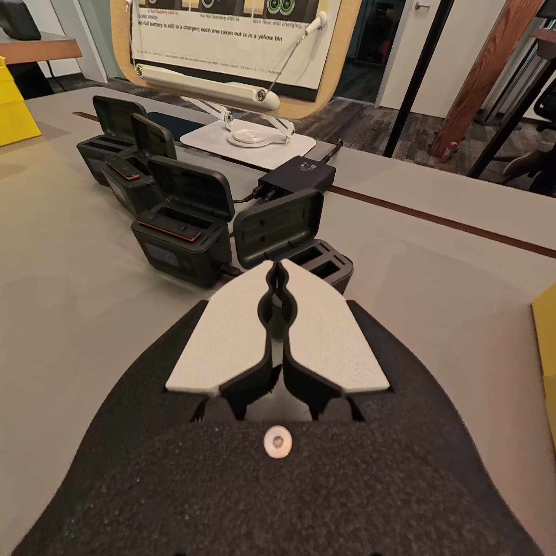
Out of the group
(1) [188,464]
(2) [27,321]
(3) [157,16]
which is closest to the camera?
(1) [188,464]

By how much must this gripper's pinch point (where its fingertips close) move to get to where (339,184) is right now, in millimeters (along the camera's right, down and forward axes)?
(96, -137, 220)

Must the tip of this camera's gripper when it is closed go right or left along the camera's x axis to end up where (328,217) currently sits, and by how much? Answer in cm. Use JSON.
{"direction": "right", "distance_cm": 6.7}

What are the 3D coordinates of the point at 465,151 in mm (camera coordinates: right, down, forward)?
(1835, -1238, 2280)

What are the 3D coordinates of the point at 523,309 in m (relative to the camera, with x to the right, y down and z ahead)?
(0.237, 0.031, 0.225)

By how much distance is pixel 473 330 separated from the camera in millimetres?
207

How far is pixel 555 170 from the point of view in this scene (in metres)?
1.500

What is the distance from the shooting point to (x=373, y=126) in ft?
8.576

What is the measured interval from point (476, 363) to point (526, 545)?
0.190 metres

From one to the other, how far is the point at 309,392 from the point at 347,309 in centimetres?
3.5

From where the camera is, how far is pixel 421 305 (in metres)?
0.222

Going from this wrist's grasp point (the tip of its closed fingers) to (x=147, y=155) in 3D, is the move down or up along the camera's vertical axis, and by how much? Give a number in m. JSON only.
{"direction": "up", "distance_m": 0.143}

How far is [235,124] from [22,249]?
42.0cm

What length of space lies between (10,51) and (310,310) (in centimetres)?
85.2

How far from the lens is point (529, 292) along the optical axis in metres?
0.239

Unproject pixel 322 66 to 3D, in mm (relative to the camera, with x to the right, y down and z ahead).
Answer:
(48, -230, 253)

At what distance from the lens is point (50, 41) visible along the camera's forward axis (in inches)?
20.95

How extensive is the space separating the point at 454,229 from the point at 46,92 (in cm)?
105.5

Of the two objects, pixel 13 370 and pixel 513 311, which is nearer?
pixel 13 370

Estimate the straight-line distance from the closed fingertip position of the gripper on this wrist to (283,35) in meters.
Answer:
0.282

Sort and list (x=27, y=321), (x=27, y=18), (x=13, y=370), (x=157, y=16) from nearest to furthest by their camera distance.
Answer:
(x=13, y=370) < (x=27, y=321) < (x=157, y=16) < (x=27, y=18)

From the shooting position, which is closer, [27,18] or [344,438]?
[344,438]

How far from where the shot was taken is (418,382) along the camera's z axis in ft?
0.214

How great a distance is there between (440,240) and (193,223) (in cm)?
28.6

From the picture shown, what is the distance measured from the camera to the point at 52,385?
16.1 centimetres

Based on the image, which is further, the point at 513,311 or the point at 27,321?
the point at 513,311

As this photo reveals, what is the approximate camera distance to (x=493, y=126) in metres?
2.861
